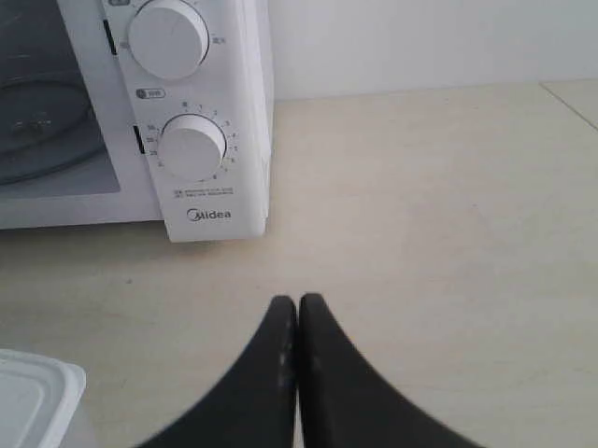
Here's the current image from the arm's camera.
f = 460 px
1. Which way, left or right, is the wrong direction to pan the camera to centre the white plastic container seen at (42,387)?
right
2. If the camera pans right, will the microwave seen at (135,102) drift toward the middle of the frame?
no
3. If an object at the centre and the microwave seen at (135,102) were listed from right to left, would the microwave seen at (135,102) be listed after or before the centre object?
after
